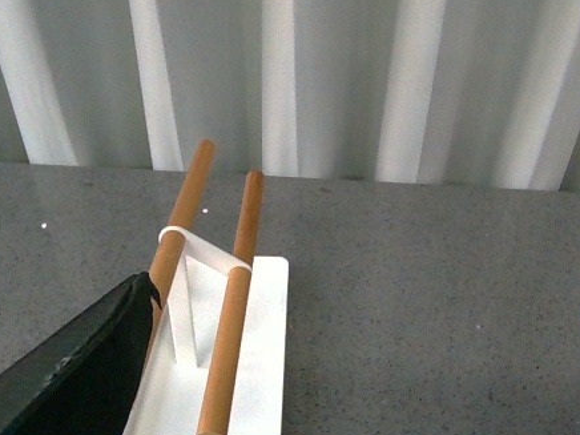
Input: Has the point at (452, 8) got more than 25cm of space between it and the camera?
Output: yes
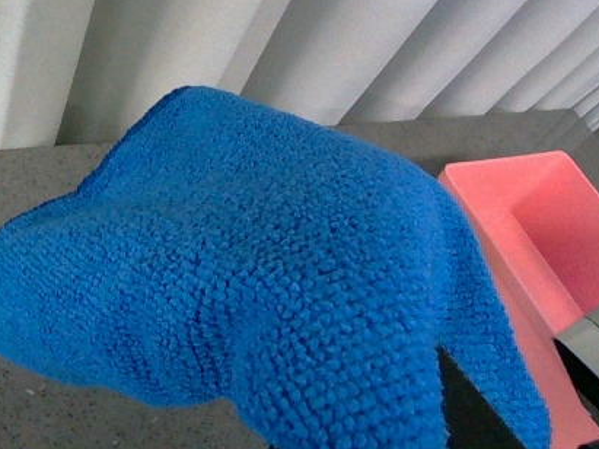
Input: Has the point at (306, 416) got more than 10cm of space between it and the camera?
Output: no
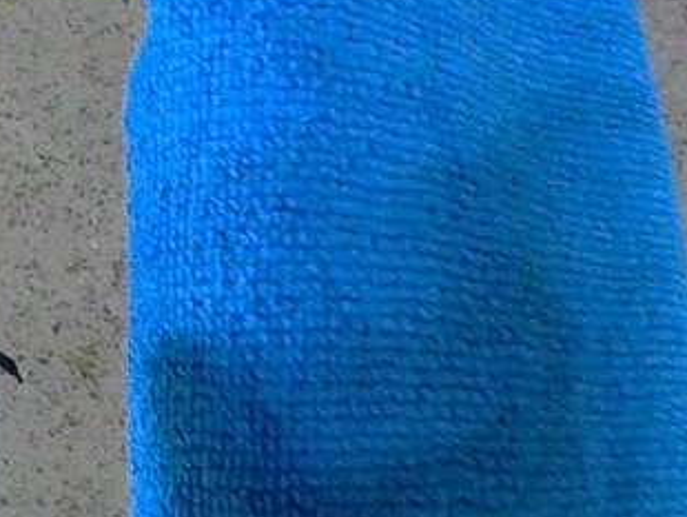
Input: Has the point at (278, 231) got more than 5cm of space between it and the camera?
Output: yes
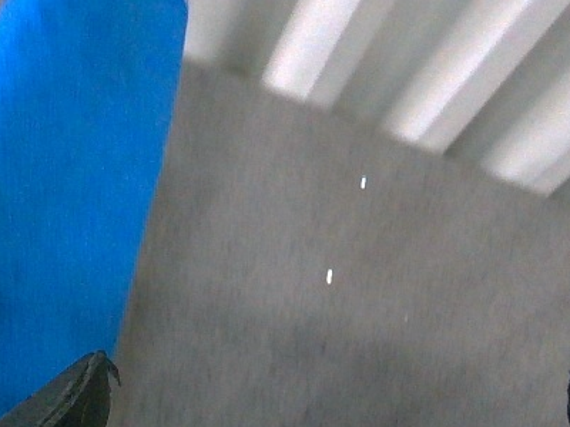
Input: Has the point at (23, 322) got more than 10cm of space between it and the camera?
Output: yes
